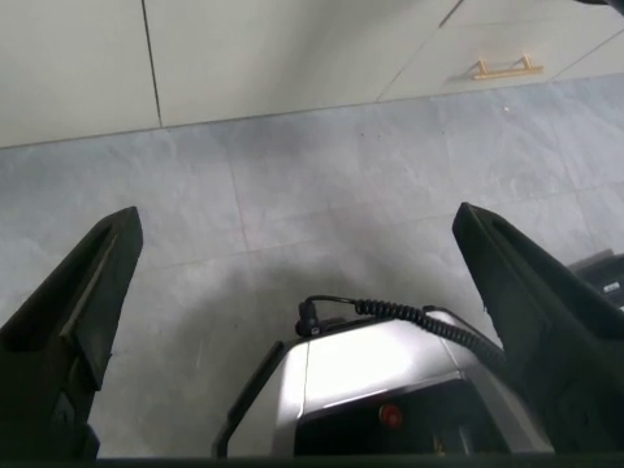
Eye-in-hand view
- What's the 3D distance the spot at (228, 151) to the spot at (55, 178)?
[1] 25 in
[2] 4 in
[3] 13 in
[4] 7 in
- [3] 13 in
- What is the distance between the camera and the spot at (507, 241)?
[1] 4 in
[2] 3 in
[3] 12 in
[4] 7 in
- [1] 4 in
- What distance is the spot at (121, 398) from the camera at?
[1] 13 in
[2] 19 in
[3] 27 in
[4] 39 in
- [3] 27 in
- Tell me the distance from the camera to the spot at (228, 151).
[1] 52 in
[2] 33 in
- [2] 33 in
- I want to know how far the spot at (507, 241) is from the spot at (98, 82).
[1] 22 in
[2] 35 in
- [1] 22 in
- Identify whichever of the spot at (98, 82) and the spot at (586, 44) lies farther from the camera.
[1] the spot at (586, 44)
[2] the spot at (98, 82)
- [1] the spot at (586, 44)
